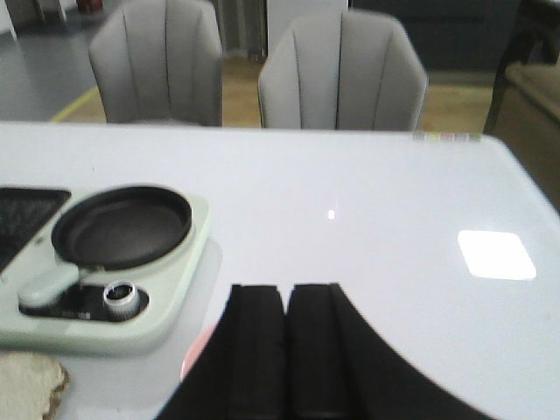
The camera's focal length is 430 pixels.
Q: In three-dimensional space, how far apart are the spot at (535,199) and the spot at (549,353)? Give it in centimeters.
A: Around 31.2 centimeters.
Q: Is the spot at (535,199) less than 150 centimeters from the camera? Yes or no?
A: Yes.
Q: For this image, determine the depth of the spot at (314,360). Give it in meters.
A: Around 0.085 meters.
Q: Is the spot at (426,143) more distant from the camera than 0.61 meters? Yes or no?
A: Yes.
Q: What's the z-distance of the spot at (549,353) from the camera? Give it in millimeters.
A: Around 472 millimeters.
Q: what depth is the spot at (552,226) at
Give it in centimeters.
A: Around 64.9 centimeters.
